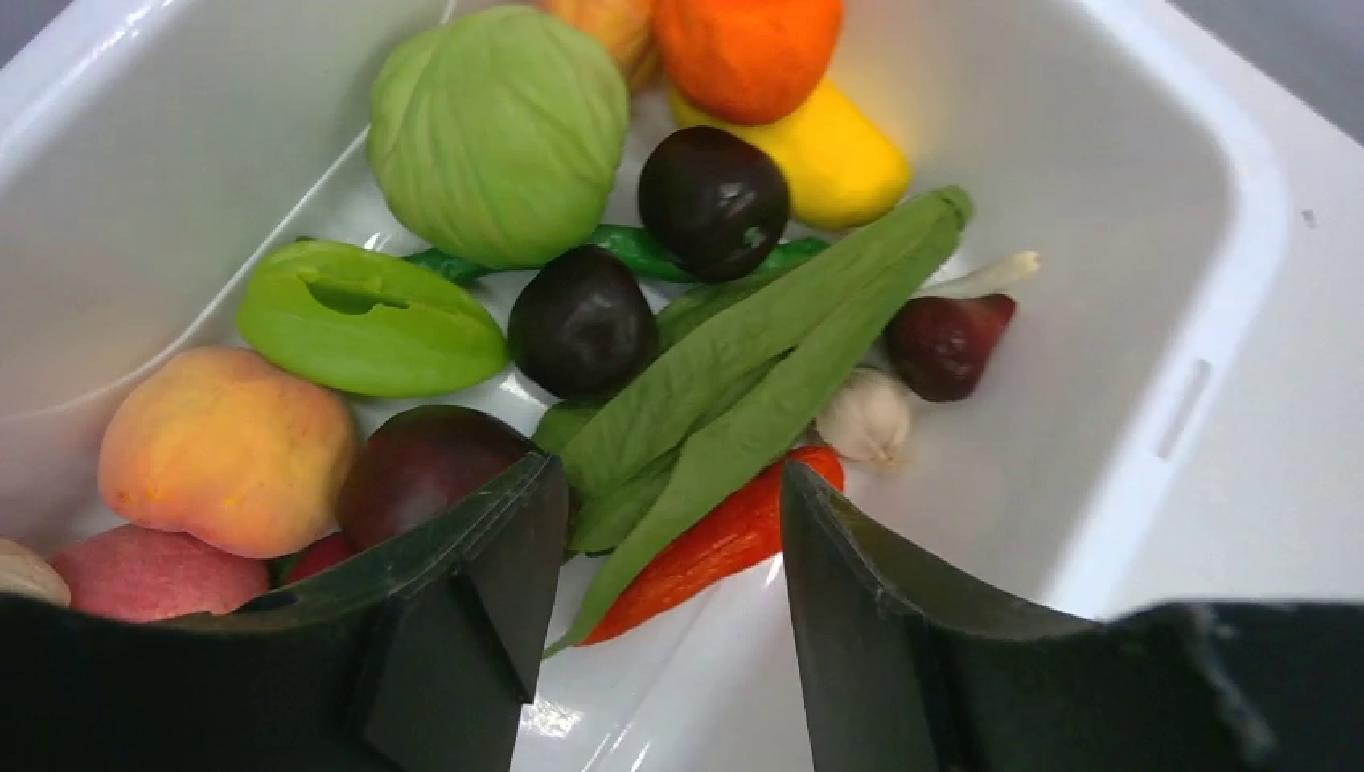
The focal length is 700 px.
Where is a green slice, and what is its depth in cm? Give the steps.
Position in the image: (370, 319)
Endpoints: (354, 392), (398, 258)
Apparent size = √((398 - 354)² + (392 - 258)²) = 141 px
Actual size ≈ 5.6 cm
Distance from the camera = focal length · actual size / apparent size = 700 · 5.6 / 141 = 27.8 cm
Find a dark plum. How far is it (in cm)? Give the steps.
Position in the image: (422, 470)
Endpoints: (338, 520), (490, 416)
Apparent size = √((490 - 338)² + (520 - 416)²) = 184 px
Actual size ≈ 6.4 cm
Distance from the camera = focal length · actual size / apparent size = 700 · 6.4 / 184 = 24.3 cm
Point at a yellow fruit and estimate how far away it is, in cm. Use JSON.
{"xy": [827, 153], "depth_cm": 31.2}
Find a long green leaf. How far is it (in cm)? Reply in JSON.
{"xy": [751, 356], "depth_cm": 28.9}
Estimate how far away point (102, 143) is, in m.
0.182
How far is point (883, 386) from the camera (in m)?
0.316
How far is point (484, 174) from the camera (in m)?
0.240
